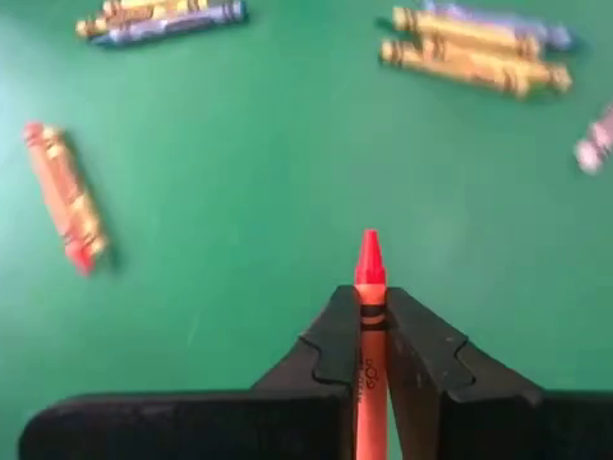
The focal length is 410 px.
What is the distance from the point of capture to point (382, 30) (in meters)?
0.23

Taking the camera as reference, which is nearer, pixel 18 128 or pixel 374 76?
pixel 374 76

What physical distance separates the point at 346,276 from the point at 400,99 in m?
0.10

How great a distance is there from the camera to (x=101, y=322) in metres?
0.22

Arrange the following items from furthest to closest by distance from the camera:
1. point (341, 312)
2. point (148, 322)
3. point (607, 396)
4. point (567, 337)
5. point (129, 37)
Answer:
point (129, 37), point (148, 322), point (567, 337), point (341, 312), point (607, 396)

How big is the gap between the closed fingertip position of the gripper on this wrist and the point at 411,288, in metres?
0.10

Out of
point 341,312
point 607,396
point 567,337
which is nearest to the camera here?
point 607,396

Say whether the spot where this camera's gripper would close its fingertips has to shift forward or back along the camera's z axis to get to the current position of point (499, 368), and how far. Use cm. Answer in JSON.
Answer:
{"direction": "back", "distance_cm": 4.6}

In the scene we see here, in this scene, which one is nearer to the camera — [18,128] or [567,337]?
[567,337]

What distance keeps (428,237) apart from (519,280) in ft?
0.16

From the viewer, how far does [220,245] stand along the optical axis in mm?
220

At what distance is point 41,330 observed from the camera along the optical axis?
22.6cm

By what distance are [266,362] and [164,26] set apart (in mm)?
193

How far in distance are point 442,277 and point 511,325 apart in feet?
0.13

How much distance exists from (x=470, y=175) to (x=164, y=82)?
177 millimetres

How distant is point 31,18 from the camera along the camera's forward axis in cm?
25.9

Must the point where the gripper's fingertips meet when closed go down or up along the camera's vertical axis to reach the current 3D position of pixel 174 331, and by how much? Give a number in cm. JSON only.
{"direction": "down", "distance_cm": 3.2}

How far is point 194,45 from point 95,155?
84 millimetres

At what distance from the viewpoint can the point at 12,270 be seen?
234mm

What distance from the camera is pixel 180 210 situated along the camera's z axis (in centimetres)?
22.6

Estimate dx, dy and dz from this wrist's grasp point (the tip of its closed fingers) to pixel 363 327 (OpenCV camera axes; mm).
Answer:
(-5, 1, -18)

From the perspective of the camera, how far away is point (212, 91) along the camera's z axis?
0.23 meters

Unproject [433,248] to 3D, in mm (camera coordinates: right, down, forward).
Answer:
(64, 9, 205)

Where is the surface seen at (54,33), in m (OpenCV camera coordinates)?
(-0.149, -0.116, 0.255)

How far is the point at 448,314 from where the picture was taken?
19.8cm

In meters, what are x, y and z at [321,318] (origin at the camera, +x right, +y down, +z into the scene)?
(0.003, 0.018, 0.084)

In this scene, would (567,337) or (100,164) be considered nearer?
(567,337)
